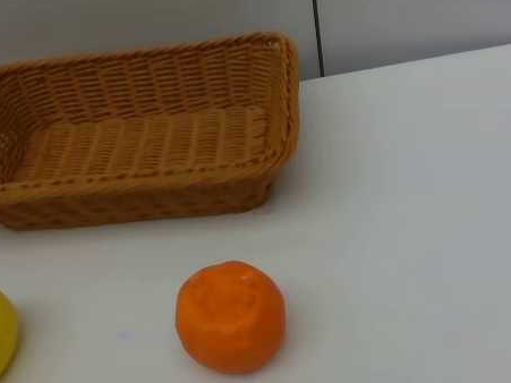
Question: Camera-wise, the orange at (230,304) or the tan basket at (179,130), which is closer?
Answer: The orange sits closer.

Question: Any idea how wide the orange at (230,304) is?
Answer: Best guess: 6.9cm.

